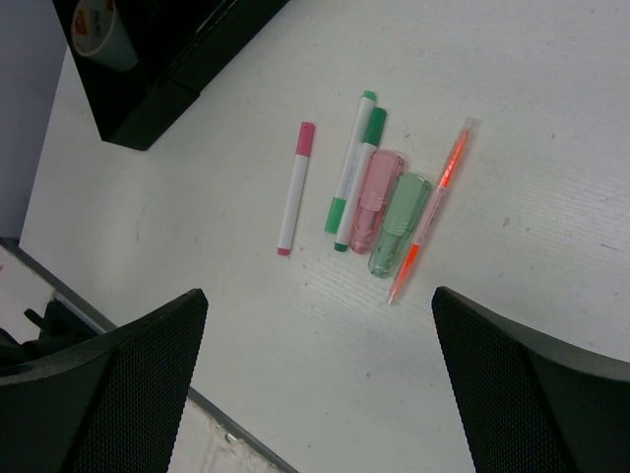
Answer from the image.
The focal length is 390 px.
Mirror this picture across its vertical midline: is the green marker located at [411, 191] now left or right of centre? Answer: left
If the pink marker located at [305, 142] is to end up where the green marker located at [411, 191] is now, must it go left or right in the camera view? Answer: right
